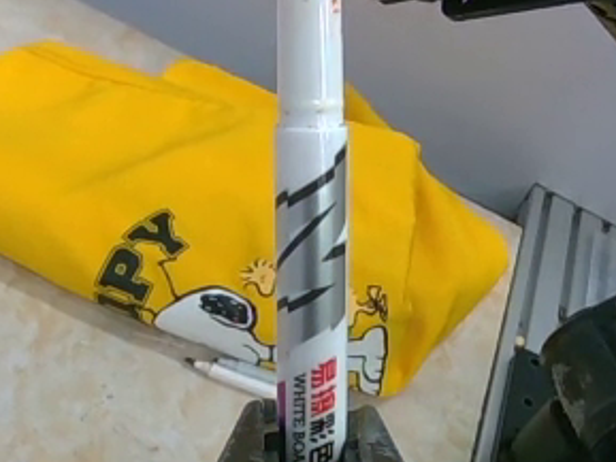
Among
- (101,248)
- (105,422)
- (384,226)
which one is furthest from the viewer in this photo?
(384,226)

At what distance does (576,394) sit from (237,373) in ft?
0.64

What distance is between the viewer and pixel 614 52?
2.195 ft

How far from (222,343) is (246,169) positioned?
12.2 cm

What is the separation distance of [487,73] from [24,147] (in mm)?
385

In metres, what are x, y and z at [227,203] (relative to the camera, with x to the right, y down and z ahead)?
(-0.050, -0.016, 0.521)

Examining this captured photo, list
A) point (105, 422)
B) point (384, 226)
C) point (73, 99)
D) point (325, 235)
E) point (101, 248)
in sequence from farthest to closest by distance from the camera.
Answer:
point (73, 99), point (384, 226), point (101, 248), point (105, 422), point (325, 235)

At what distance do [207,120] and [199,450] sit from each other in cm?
23.8

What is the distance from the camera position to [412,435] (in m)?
0.52

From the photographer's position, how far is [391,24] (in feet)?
2.31

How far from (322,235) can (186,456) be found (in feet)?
1.23

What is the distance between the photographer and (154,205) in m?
0.51

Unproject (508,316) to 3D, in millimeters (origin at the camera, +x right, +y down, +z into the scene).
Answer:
(151, 65, 626)

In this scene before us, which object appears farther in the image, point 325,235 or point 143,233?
point 143,233

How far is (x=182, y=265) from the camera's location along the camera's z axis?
1.592ft

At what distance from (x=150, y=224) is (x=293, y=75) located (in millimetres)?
400

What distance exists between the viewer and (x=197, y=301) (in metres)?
0.48

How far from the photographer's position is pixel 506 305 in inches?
25.14

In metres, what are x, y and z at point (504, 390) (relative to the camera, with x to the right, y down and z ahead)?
(0.135, 0.110, 0.564)

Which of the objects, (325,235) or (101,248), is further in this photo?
(101,248)

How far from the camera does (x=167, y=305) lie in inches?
18.96

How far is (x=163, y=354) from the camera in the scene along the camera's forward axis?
497mm

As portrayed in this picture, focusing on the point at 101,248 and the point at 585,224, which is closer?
the point at 101,248
